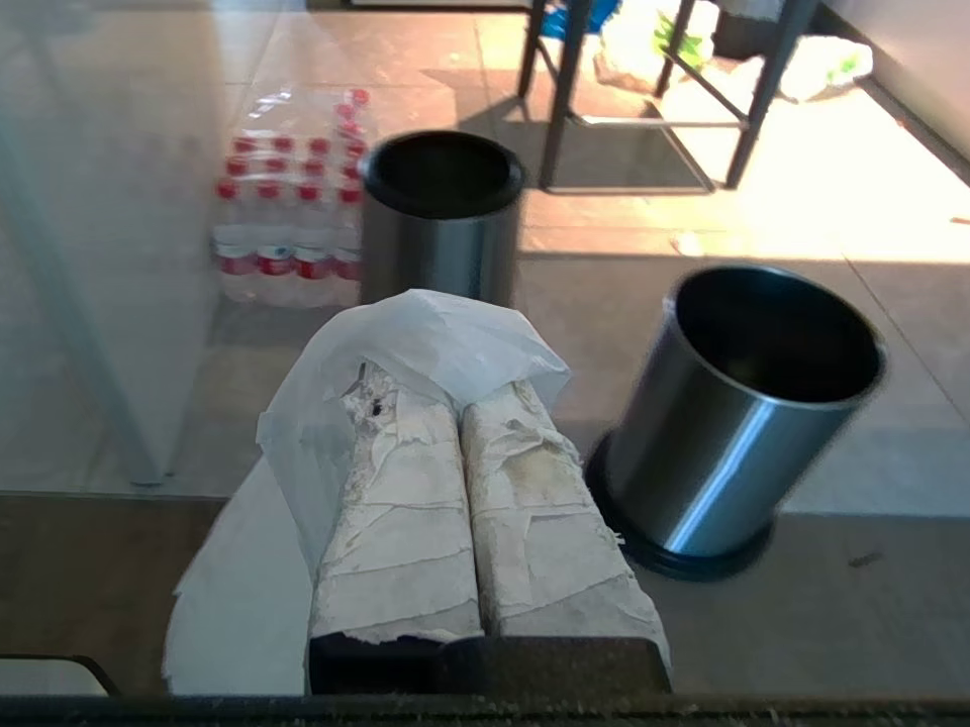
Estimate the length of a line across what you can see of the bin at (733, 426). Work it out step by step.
Real span ≈ 18.7 cm
Endpoints: (645, 365), (801, 473)
Span in the image = √((801 - 645)² + (473 - 365)²) = 190 px
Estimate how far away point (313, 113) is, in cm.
115.6
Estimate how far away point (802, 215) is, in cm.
134.4
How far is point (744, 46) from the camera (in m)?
1.85
